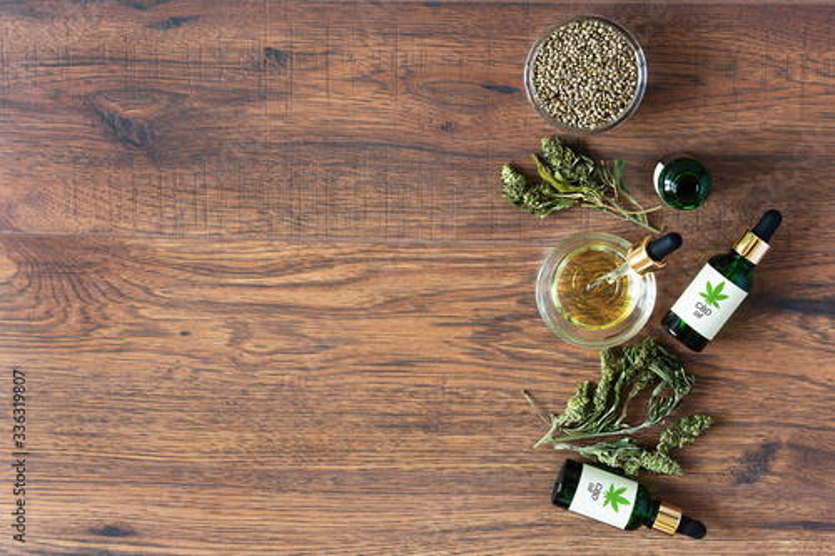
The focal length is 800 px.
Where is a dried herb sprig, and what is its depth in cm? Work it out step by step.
Position in the image: (613, 411)
Edges: (535, 446), (692, 386)
Size in the image = √((692 − 535)² + (446 − 386)²) = 168 px
Real size ≈ 10.8 cm
Distance from the camera = focal length × real size / size in the image = 800 × 10.8 / 168 = 51.4 cm
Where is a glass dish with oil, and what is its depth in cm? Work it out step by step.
Position in the image: (588, 299)
Edges: (550, 254), (638, 331)
Size in the image = √((638 − 550)² + (331 − 254)²) = 117 px
Real size ≈ 7.7 cm
Distance from the camera = focal length × real size / size in the image = 800 × 7.7 / 117 = 52.6 cm
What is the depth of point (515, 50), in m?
0.52
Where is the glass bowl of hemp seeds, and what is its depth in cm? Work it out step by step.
Position in the image: (585, 75)
Edges: (526, 92), (645, 59)
Size in the image = √((645 − 526)² + (92 − 59)²) = 123 px
Real size ≈ 7.7 cm
Distance from the camera = focal length × real size / size in the image = 800 × 7.7 / 123 = 50.1 cm
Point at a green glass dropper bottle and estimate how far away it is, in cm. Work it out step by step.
Position in the image: (618, 501)
Edges: (556, 480), (707, 531)
Size in the image = √((707 − 556)² + (531 − 480)²) = 159 px
Real size ≈ 10.2 cm
Distance from the camera = focal length × real size / size in the image = 800 × 10.2 / 159 = 51.3 cm
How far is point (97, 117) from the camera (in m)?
0.53
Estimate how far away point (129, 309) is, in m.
0.53
